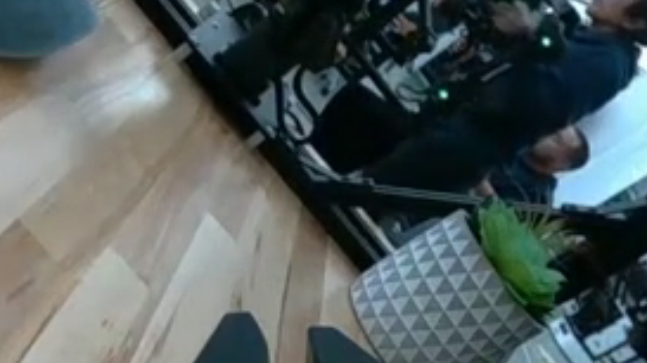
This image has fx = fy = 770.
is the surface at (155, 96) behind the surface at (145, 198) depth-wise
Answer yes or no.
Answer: yes
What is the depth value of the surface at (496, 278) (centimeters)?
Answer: 67.1 cm
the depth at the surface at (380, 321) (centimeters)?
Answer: 70.3 cm
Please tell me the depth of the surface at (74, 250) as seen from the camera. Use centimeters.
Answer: 39.2 cm
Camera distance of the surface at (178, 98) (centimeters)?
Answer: 67.5 cm
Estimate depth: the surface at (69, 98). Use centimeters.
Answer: 49.8 cm
